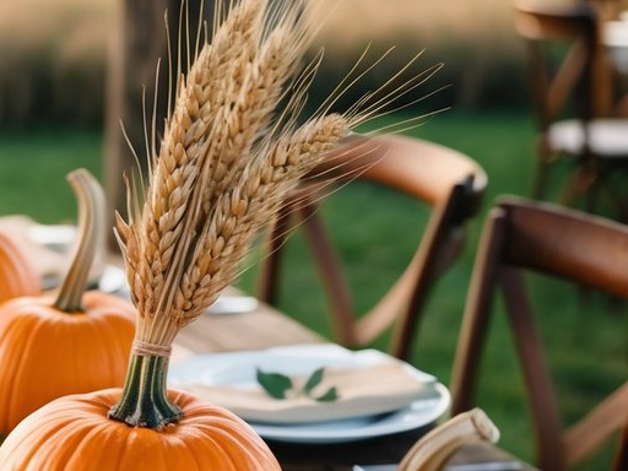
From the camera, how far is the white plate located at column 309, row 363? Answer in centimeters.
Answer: 220
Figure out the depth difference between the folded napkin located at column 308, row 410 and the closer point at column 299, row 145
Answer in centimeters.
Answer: 55
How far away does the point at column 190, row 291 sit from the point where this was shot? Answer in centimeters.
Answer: 148
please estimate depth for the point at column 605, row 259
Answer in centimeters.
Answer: 233
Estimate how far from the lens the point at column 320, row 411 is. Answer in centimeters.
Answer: 204
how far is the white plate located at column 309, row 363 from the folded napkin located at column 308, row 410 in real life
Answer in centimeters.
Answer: 17
